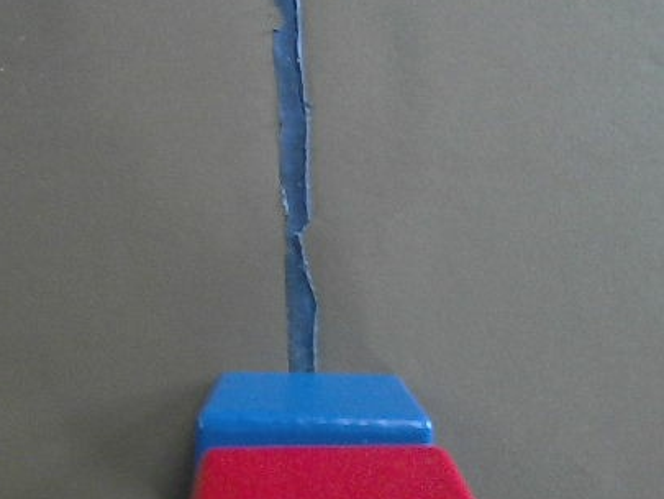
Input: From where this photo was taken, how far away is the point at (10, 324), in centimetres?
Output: about 20.7 centimetres
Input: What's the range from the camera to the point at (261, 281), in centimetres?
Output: about 21.2 centimetres
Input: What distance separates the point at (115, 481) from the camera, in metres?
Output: about 0.211 metres
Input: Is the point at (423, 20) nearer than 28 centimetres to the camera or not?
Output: yes
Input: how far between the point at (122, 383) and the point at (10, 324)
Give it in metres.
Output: about 0.035 metres
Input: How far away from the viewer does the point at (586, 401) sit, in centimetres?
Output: about 21.9 centimetres
